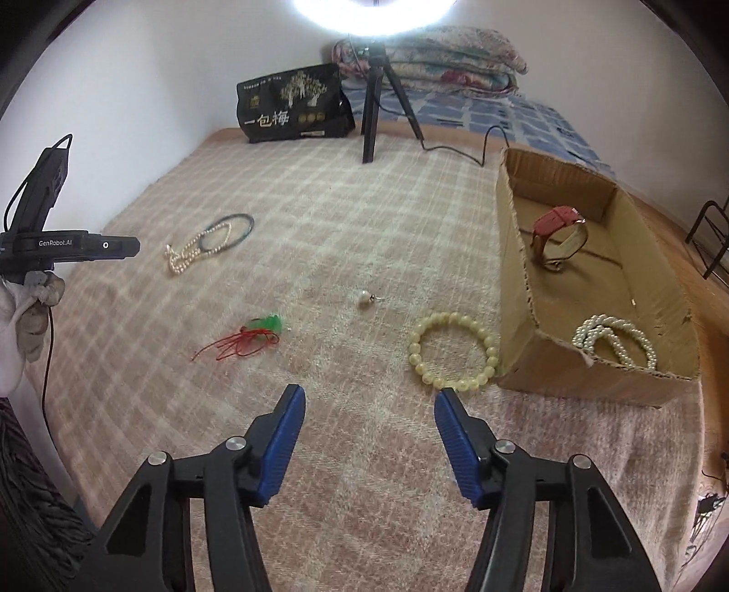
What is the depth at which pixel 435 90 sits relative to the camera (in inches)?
31.66

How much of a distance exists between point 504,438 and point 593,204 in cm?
30.9

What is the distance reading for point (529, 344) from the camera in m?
0.123

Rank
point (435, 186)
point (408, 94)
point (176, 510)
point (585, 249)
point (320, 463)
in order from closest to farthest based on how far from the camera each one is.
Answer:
point (176, 510), point (320, 463), point (585, 249), point (435, 186), point (408, 94)

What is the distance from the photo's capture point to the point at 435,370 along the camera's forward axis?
176 mm

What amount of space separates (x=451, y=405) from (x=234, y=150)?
61.5cm

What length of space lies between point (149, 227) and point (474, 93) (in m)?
1.125

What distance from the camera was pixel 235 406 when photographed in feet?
0.555

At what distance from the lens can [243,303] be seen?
0.718 feet

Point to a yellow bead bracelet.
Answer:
(453, 350)

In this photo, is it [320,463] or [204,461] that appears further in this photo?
[320,463]

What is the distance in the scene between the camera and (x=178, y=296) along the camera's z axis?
0.762 ft

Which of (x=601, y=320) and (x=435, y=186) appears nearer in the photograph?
(x=601, y=320)

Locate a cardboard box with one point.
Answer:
(515, 254)

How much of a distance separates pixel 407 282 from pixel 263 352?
0.122 meters

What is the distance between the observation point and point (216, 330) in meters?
0.206

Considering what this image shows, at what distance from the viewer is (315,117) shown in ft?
1.348

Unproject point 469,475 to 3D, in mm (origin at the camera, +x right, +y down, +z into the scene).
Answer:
(30, 47, 69)

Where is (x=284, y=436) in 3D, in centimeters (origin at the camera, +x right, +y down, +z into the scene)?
(-2.7, 4.0, 8.5)
